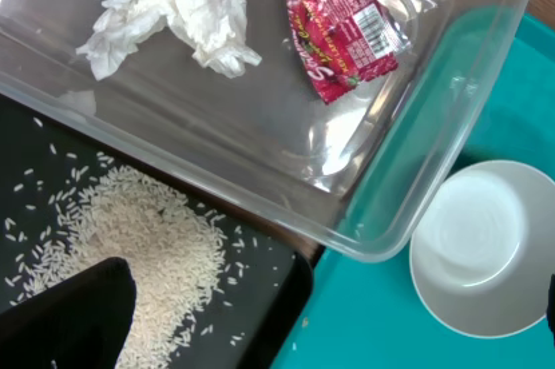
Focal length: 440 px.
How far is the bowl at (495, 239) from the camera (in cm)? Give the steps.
Physical size: about 12.3 cm
Edge pixels: (447, 325), (541, 171)
Size in pixels = sqrt((541 - 447)^2 + (325 - 171)^2) = 180 px
Depth = focal length * physical size / size in pixels = 440 * 12.3 / 180 = 30.1 cm
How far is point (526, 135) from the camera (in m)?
0.335
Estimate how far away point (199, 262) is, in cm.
30.3
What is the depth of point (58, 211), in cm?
28.7
